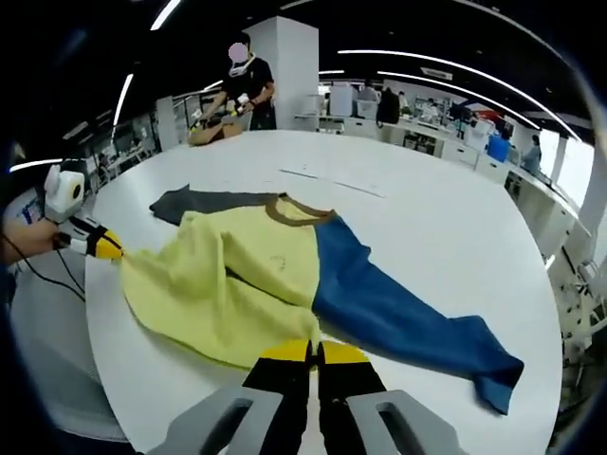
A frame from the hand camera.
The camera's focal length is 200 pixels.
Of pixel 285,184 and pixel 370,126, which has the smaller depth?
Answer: pixel 285,184
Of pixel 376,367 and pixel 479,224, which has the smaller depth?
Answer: pixel 376,367
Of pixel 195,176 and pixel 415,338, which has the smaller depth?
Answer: pixel 415,338
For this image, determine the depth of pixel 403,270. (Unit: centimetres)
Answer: about 24.1 cm
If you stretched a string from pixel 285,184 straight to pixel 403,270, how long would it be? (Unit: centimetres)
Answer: about 32.1 cm
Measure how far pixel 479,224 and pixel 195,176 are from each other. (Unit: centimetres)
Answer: about 78.7 cm
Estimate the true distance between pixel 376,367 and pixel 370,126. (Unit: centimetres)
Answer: about 229.9 cm
